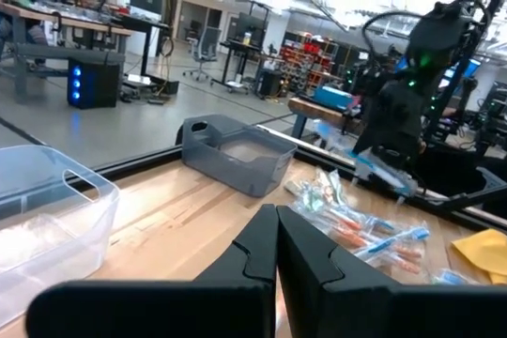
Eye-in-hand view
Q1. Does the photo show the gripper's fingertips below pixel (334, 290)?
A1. No.

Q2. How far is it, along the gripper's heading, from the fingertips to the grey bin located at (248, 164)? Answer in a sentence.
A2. Counting only the direction the gripper points, the grey bin located at (248, 164) is ahead of the jaw tips by 0.392 m.

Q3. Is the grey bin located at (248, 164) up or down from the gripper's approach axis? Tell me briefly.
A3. You'd move down.

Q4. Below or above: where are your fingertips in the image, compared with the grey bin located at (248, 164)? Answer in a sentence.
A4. The fingertips appear below the grey bin located at (248, 164) in the image.

